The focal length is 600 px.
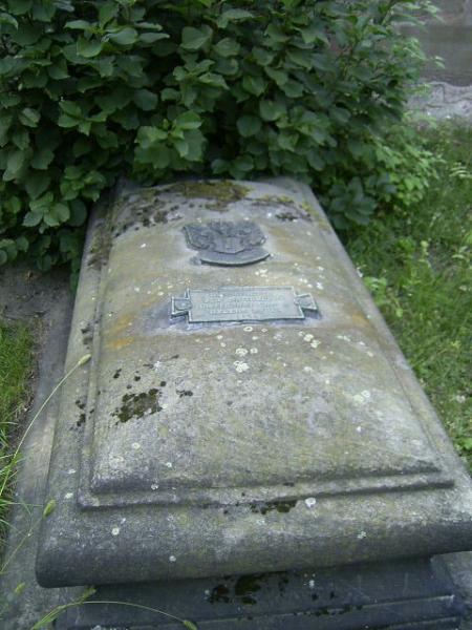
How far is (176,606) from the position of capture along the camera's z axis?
1.55 m

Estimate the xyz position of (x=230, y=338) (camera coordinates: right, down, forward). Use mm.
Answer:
(-17, 70, 1779)

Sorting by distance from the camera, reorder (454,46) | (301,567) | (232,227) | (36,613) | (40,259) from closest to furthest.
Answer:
(301,567), (36,613), (232,227), (40,259), (454,46)

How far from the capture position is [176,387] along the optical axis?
1.63m

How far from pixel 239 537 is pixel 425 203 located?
10.2 feet

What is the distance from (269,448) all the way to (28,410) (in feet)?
4.44

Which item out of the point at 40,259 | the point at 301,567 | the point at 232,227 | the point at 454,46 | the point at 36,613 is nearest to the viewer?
the point at 301,567

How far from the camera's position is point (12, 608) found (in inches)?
67.8

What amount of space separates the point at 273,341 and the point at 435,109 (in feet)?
12.6

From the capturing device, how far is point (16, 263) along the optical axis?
3227 mm

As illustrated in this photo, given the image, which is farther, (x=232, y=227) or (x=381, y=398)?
(x=232, y=227)

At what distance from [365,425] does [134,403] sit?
2.01ft

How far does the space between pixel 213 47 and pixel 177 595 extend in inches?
85.6

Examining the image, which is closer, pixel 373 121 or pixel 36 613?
pixel 36 613

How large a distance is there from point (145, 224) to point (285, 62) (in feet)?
3.36

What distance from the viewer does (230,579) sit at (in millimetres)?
1588

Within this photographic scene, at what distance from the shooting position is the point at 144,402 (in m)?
1.60

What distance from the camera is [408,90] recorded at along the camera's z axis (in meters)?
3.32

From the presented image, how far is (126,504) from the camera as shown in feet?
4.64

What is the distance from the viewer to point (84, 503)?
4.64 feet

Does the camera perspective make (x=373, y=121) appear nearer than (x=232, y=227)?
No

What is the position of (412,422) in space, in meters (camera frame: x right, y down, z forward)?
(0.48, 0.29, 1.62)

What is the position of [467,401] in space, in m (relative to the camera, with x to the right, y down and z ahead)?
(1.03, 0.38, 2.67)
